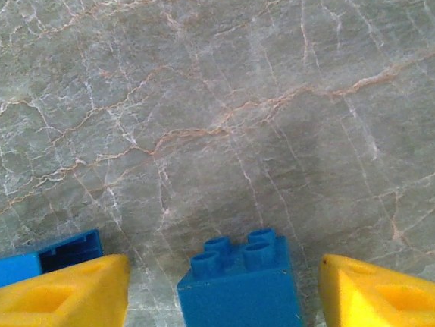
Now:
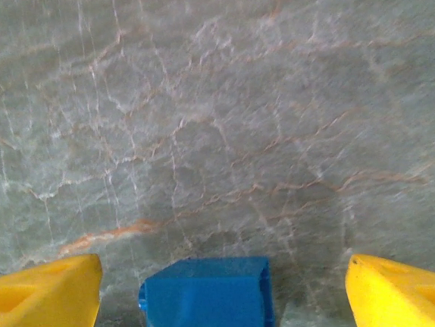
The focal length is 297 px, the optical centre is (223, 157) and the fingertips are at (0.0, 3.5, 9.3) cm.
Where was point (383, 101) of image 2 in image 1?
[183, 56]
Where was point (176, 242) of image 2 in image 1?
[14, 229]
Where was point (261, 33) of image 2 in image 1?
[63, 0]
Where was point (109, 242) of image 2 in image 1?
out of view
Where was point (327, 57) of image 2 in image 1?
[128, 18]
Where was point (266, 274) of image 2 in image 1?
[94, 246]
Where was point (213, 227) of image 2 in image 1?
[45, 208]
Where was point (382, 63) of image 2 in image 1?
[179, 17]
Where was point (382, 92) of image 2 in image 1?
[181, 47]
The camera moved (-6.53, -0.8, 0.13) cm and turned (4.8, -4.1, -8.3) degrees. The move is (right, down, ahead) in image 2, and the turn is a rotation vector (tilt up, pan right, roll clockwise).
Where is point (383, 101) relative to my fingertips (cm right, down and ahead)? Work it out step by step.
Match in image 1: (183, 56)
Lens distortion: small
Corrected for the turn = (183, 56) rotated by (-4.8, 4.1, 8.3) degrees = (218, 80)
Parallax in x = 218 - 383 = -165 px
Pixels from centre = 218 - 223 = -5 px
Depth = (focal length * move right - pixels from centre * move ahead) / parallax = (297 * (-6.53) - (-5) * 0.13) / (-165) = (-1939.41 - (-0.65)) / (-165) = -1938.76 / (-165) = 11.8 cm
Right of the camera = (x - centre x) * depth / focal length = (383 - 223) * 11.8 / 297 = 6.4 cm
Down from the camera = (y - centre y) * depth / focal length = (101 - 157) * 11.8 / 297 = -2.2 cm
Offset = (right, down, depth) - fingertips = (6.4, -2.2, 11.8) - (0.0, 3.5, 9.3) = (6.4, -5.7, 2.5) cm
Between the fingers? no
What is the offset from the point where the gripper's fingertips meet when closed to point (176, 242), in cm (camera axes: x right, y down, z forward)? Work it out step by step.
Match in image 1: (14, 229)
Lens distortion: small
Corrected for the turn = (14, 229) rotated by (-4.8, 4.1, 8.3) degrees = (31, 223)
Parallax in x = 31 - 176 = -145 px
Pixels from centre = 31 - 223 = -192 px
Depth = (focal length * move right - pixels from centre * move ahead) / parallax = (297 * (-6.53) - (-192) * 0.13) / (-145) = (-1939.41 - (-24.96)) / (-145) = -1914.45 / (-145) = 13.2 cm
Right of the camera = (x - centre x) * depth / focal length = (176 - 223) * 13.2 / 297 = -2.1 cm
Down from the camera = (y - centre y) * depth / focal length = (242 - 157) * 13.2 / 297 = 3.8 cm
Offset = (right, down, depth) - fingertips = (-2.1, 3.8, 13.2) - (0.0, 3.5, 9.3) = (-2.1, 0.3, 3.9) cm
Between the fingers? no
